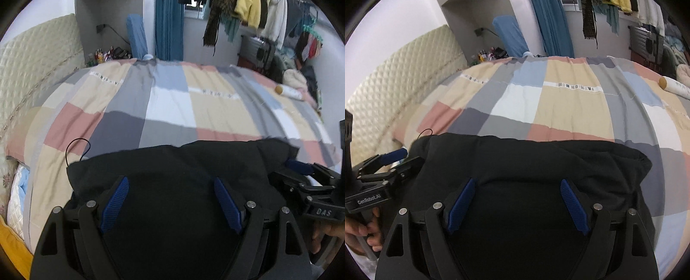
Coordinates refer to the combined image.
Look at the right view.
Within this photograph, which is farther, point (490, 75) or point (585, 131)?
point (490, 75)

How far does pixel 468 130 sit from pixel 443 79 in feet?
2.12

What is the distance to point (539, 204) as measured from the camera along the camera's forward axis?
103mm

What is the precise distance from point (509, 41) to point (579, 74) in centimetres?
61.3

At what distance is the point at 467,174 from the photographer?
127 mm

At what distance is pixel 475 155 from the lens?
5.34 inches

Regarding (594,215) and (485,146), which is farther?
(485,146)

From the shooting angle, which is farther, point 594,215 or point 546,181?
point 546,181

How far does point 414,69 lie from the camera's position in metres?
0.55

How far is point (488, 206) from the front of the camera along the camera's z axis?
0.10m

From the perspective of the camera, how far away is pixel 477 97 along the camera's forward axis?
1.706 ft

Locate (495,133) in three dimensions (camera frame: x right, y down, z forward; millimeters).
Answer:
(-62, -30, 394)

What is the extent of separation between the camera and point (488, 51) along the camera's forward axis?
111.0 cm

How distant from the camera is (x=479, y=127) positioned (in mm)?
426

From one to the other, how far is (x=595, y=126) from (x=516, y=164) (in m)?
0.28

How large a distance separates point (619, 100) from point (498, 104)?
0.42m

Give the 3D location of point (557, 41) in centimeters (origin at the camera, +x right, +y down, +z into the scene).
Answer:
(56.3, -137.6, 134.7)
